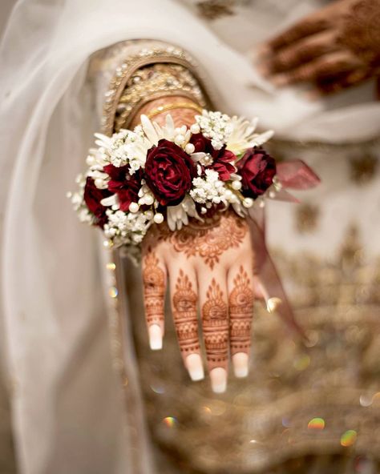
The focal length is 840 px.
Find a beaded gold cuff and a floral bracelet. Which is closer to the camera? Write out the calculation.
Beaded gold cuff: at (150, 85), depth ≈ 70.9 cm
Floral bracelet: at (173, 175), depth ≈ 62.7 cm
Depths: 62.7 < 70.9
Closer to the camera: floral bracelet
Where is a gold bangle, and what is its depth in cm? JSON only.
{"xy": [173, 107], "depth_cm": 69.3}
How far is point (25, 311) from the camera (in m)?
0.876
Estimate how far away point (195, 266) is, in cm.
66.8
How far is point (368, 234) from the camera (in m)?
0.884
